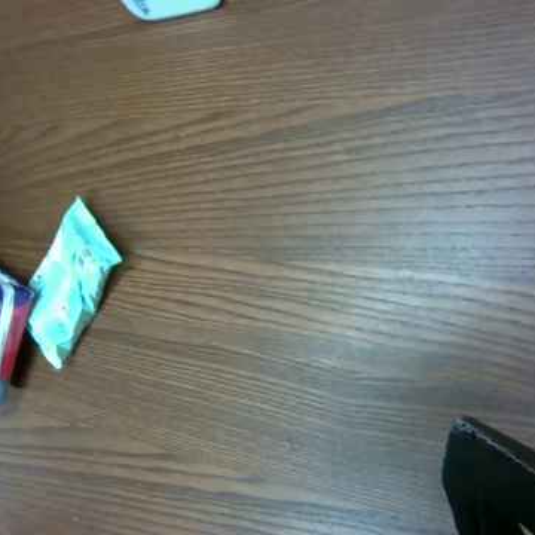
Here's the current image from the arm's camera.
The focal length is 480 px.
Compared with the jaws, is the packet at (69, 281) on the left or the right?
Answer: The packet at (69, 281)? left.
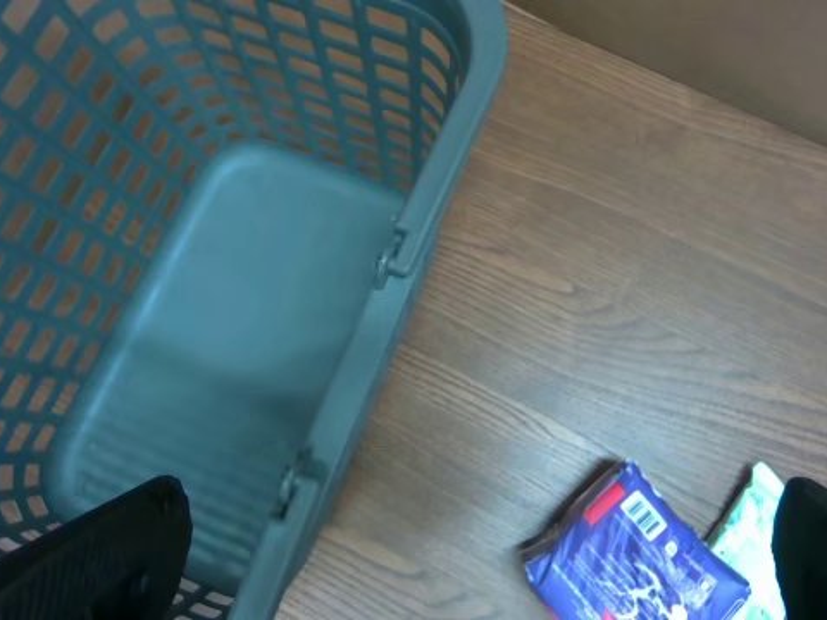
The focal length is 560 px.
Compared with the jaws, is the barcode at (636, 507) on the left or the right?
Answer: The barcode at (636, 507)? right.
